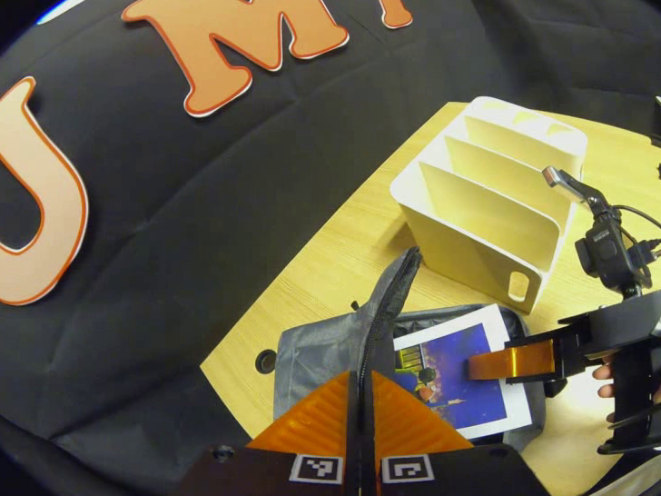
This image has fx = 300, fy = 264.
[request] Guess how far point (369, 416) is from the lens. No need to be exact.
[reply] Point (369, 416) sits about 0.09 m away.
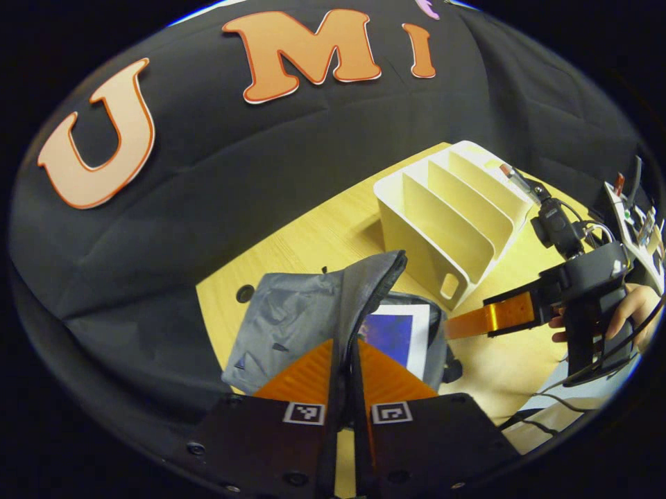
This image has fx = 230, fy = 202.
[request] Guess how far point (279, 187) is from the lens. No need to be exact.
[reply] Point (279, 187) sits about 0.52 m away.
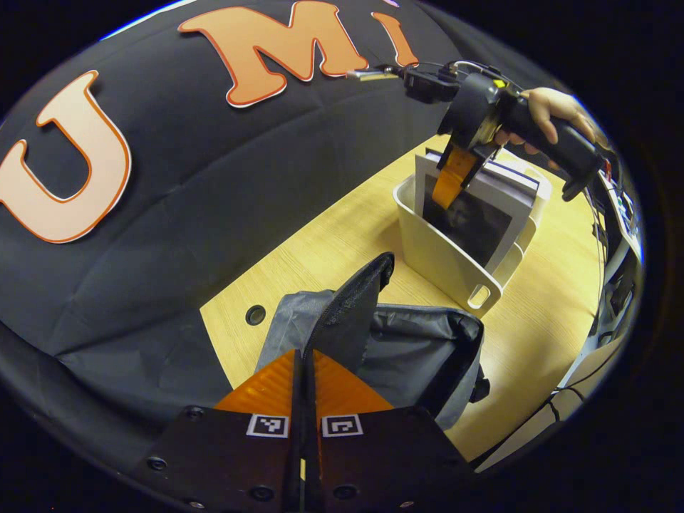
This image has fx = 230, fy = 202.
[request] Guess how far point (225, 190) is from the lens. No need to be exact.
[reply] Point (225, 190) sits about 0.37 m away.
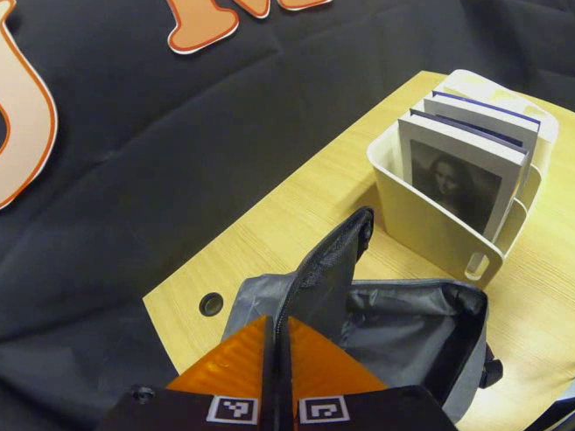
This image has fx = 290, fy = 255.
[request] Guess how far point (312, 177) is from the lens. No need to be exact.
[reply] Point (312, 177) sits about 0.63 m away.
